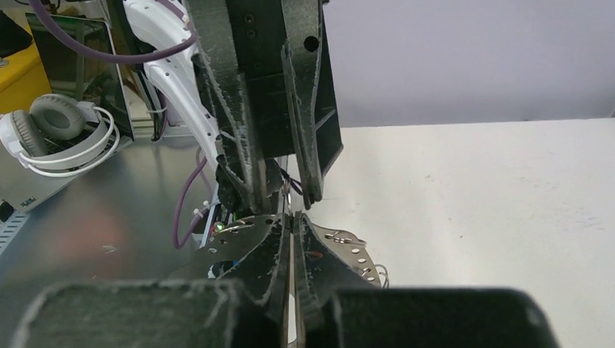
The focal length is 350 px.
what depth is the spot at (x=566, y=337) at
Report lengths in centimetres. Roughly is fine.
42 cm.
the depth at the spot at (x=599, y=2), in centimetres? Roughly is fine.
62 cm.
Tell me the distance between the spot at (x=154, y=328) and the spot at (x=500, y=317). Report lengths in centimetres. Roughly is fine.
3 cm.
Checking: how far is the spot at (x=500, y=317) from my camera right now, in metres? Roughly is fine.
0.03 m.
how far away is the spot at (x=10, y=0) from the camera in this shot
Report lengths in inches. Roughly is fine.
23 in.
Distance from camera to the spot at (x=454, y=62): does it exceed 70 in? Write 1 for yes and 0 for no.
0
